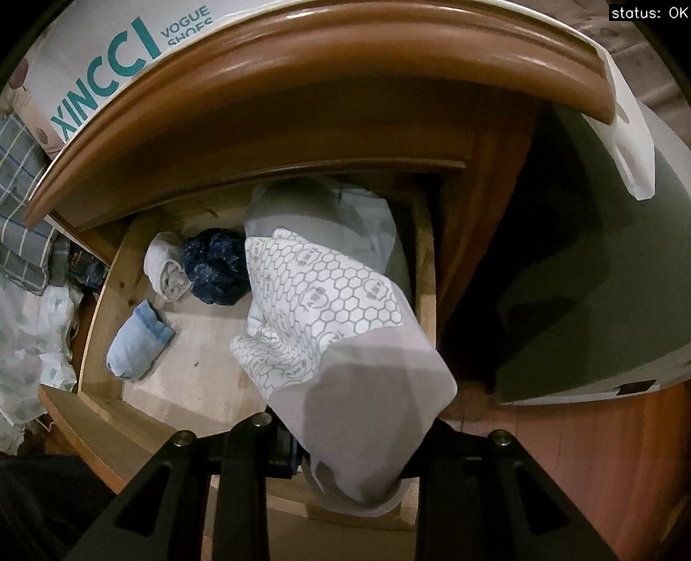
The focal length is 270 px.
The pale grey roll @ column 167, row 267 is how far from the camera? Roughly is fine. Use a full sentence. Along the camera's viewing axis, the pale grey roll @ column 167, row 267 is 25 cm out.
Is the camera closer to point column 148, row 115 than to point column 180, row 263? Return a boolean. true
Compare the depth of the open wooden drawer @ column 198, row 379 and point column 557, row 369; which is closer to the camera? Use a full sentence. Measured from the camera, the closer of the open wooden drawer @ column 198, row 379 and point column 557, row 369 is point column 557, row 369.
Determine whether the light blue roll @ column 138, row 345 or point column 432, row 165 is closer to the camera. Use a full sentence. Weighing the light blue roll @ column 138, row 345 against point column 432, row 165 for camera distance, the nearer is point column 432, row 165.
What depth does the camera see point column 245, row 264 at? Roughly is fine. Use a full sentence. Point column 245, row 264 appears at a camera distance of 25 cm.
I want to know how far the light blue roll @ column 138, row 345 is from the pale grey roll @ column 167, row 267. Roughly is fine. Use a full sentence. Measured point to point, the light blue roll @ column 138, row 345 and the pale grey roll @ column 167, row 267 are 9 cm apart.
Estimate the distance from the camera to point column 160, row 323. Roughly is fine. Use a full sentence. The camera sees point column 160, row 323 at a depth of 25 cm.
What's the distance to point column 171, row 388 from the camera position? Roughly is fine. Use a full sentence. In this image, the depth of point column 171, row 388 is roughly 24 cm.
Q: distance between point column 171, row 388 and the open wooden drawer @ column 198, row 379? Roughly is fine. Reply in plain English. Straight-line distance, point column 171, row 388 to the open wooden drawer @ column 198, row 379: 4 cm.
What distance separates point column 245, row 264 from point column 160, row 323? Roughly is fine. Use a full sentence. The vector from point column 245, row 264 to point column 160, row 323 has a length of 13 cm.
